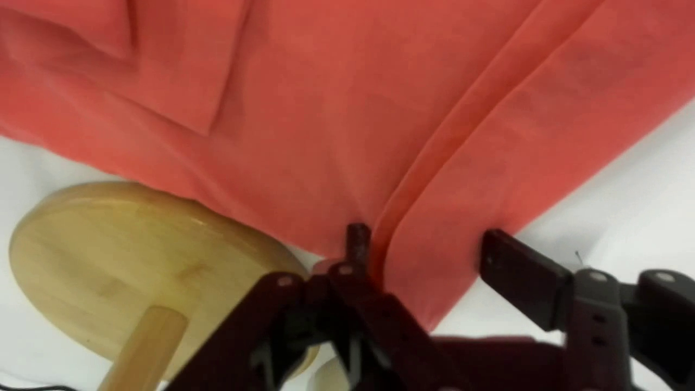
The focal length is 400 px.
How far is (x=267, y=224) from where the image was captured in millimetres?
169

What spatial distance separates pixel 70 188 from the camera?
175 mm

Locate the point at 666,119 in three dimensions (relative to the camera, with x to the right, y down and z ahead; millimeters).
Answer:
(101, -25, 128)

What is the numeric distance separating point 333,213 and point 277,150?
35 mm

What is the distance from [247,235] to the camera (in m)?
0.178

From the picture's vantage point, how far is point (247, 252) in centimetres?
17.6

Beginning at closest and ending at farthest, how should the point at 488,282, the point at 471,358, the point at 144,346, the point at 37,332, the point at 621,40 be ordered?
the point at 471,358
the point at 621,40
the point at 488,282
the point at 144,346
the point at 37,332

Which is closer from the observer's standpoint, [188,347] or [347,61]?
[347,61]

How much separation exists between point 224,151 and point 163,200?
0.040 meters

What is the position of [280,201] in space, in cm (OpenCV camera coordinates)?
(-2.8, 0.2, 16.3)

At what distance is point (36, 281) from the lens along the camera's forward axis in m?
0.204

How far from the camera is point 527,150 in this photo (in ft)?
0.429

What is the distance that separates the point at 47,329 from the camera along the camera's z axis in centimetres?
26.5

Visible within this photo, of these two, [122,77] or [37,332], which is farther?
[37,332]

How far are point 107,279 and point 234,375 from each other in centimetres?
14.7

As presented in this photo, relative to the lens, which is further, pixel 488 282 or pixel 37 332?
pixel 37 332

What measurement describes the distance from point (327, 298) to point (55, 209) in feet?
0.433

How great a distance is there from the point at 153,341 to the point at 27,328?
0.137m

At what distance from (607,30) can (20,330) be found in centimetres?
36.0

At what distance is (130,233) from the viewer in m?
0.174

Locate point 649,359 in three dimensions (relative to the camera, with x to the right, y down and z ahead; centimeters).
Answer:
(8.7, 4.7, 11.5)

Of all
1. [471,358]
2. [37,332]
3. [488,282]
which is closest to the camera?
[471,358]

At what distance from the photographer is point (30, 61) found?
0.432 feet
